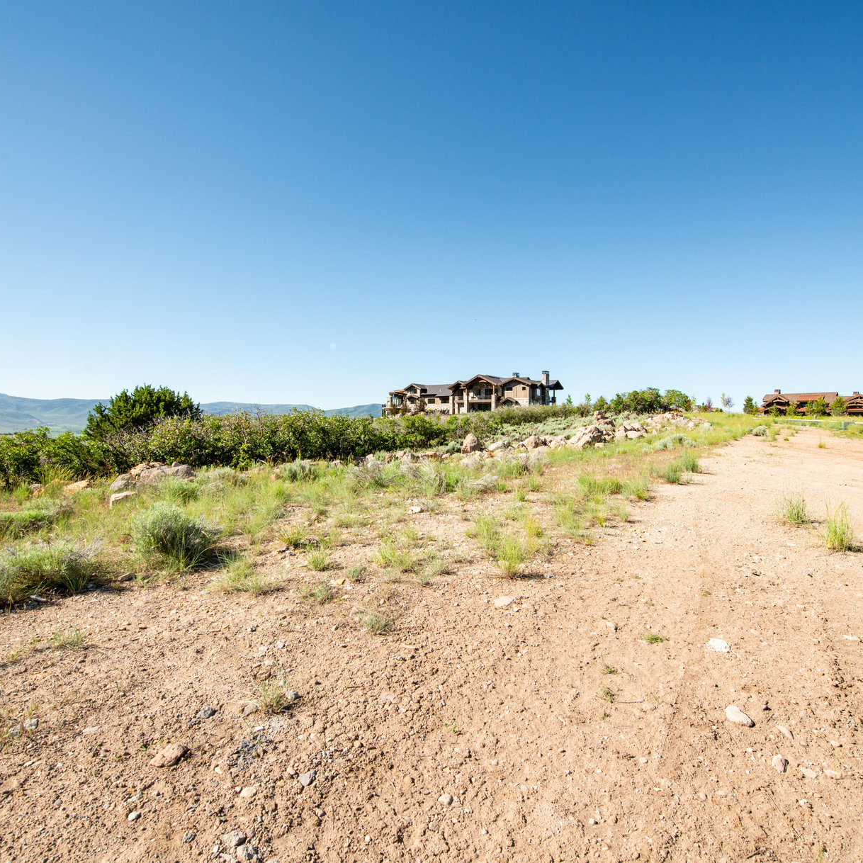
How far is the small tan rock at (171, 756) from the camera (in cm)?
245.5
